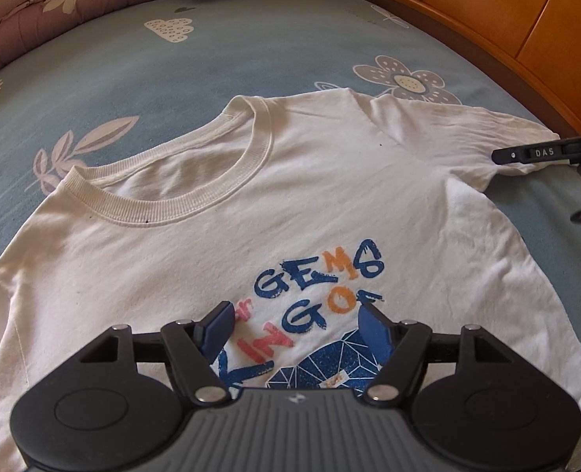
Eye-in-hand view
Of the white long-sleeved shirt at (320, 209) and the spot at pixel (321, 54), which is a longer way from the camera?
spot at pixel (321, 54)
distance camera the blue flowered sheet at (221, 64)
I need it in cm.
29.1
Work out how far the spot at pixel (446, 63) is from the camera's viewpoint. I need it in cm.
41.9
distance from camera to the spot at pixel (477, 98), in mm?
361
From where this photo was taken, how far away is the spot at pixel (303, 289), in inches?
6.8
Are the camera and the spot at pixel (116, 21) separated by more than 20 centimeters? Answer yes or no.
yes
